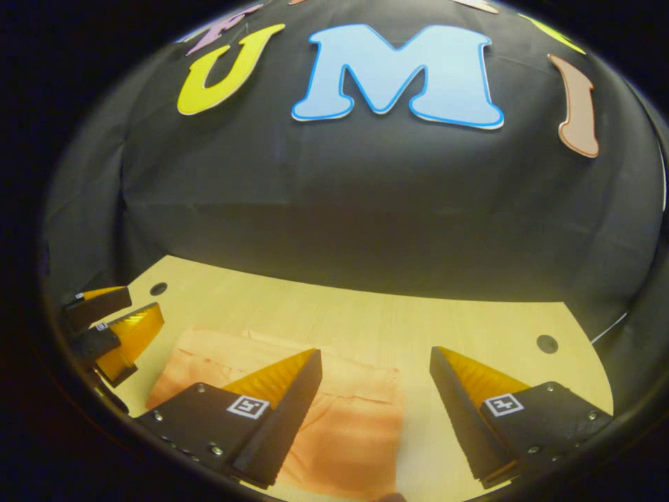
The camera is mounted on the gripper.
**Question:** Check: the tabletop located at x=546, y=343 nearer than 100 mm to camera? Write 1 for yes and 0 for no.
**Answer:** 0

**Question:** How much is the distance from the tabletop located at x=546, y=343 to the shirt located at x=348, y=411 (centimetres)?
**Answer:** ~35.2 cm

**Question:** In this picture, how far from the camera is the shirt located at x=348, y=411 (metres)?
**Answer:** ~0.194 m

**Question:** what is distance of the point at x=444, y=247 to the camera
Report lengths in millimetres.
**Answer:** ~340 mm

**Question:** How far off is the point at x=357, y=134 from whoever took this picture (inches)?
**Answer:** ~11.8 in

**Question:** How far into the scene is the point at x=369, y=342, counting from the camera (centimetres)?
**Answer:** ~29.5 cm

